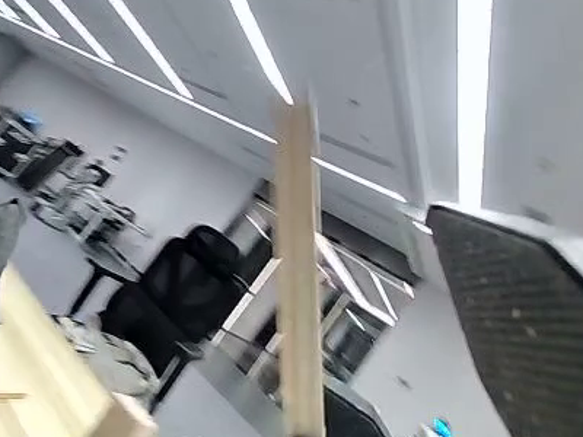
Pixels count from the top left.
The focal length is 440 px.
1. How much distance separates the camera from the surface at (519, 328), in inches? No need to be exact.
about 3 inches
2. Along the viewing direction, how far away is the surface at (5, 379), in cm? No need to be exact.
about 66 centimetres
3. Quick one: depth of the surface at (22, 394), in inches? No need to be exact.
about 26 inches
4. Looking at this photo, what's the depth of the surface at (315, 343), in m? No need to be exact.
about 0.13 metres
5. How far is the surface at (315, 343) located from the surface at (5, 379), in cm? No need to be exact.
about 74 centimetres
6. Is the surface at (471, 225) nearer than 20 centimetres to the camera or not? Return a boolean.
true
